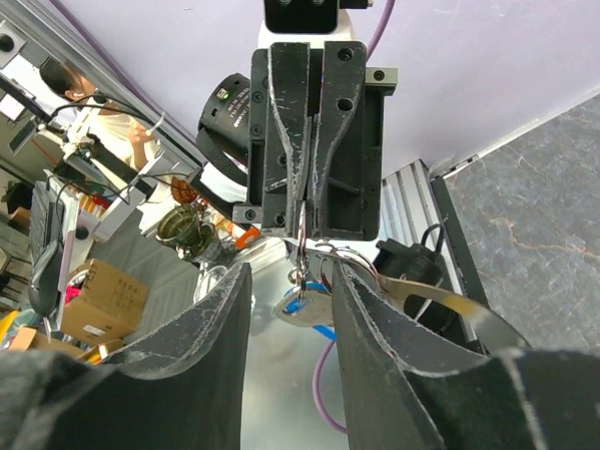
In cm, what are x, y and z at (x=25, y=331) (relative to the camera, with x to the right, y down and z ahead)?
(-181.8, 70.3, 282.6)

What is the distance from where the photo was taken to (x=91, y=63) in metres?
0.624

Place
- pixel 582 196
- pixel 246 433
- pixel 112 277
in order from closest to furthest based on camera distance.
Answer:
1. pixel 582 196
2. pixel 246 433
3. pixel 112 277

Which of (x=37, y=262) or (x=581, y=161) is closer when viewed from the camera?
(x=581, y=161)

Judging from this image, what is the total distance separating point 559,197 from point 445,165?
8.26 inches

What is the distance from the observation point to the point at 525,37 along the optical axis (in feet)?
2.021

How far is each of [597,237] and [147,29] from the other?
644 millimetres

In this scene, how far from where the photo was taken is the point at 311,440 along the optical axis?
0.596 meters

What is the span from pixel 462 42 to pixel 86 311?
2.744 m

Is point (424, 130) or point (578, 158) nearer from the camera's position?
point (578, 158)

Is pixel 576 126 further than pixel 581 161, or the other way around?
pixel 576 126

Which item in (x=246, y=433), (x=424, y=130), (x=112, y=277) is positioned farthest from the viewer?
(x=112, y=277)

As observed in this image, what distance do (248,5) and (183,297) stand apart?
2.318 m

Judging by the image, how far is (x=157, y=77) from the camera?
2.177ft

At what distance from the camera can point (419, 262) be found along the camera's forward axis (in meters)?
0.474

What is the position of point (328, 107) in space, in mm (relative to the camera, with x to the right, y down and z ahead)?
(13, -54, 200)

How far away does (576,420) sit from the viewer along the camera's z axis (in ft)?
0.101

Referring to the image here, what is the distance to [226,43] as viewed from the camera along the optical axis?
0.621m

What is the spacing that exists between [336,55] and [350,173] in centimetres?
5.9

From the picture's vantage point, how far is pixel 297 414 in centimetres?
63.5

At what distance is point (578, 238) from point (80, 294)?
109.12 inches

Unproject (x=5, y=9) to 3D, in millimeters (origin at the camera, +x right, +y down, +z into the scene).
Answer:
(-388, -284, 557)

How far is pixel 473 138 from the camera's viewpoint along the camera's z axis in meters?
0.731
